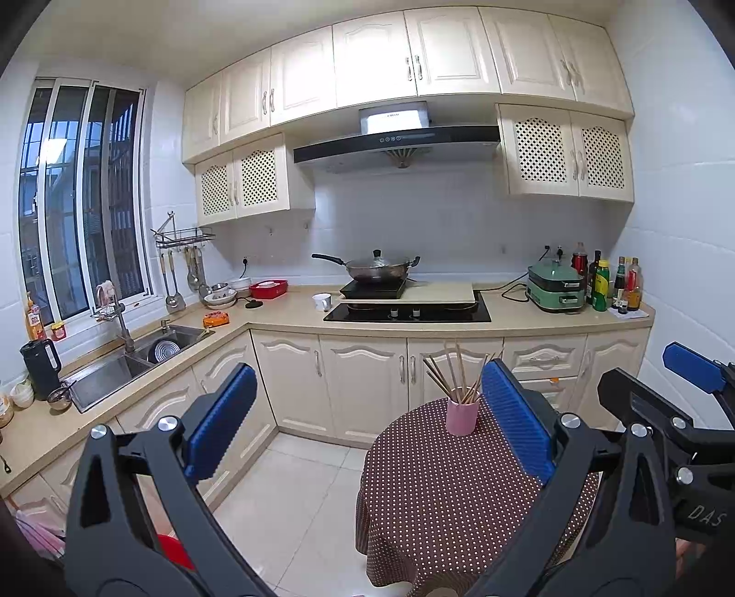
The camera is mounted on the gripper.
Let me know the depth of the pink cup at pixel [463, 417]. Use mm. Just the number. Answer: 604
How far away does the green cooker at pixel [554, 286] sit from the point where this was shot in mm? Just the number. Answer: 1056
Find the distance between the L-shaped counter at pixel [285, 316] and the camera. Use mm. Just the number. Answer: 1384
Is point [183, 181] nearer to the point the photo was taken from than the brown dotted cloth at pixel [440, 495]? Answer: No
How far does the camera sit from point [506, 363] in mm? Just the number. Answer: 1053
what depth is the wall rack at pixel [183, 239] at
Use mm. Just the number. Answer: 1475
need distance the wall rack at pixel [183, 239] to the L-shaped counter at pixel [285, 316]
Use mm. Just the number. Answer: 857
